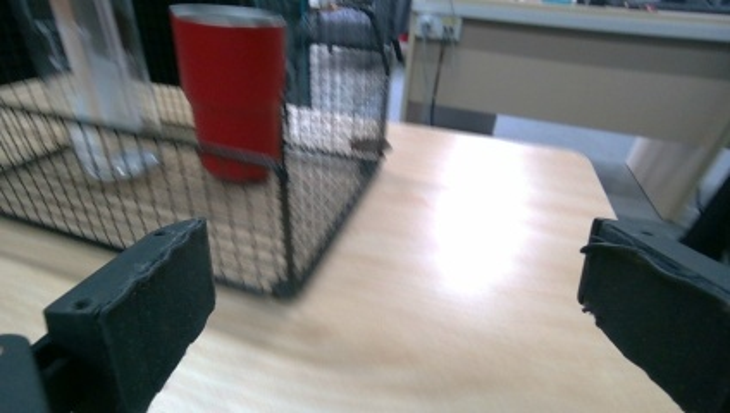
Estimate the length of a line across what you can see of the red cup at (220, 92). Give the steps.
Actual span ≈ 7.5 cm
Edges: (185, 92), (281, 92)
Span in the image = 281 − 185 = 96 px
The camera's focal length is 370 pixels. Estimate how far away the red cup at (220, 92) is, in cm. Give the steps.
Distance from the camera = focal length × actual span / span in the image = 370 × 7.5 / 96 = 28.9 cm
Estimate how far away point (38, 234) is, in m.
0.28
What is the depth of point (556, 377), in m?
0.20
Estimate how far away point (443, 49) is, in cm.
147.1
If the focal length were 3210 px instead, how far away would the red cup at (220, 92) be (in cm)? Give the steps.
Distance from the camera = focal length × actual span / span in the image = 3210 × 7.5 / 96 = 250.8 cm
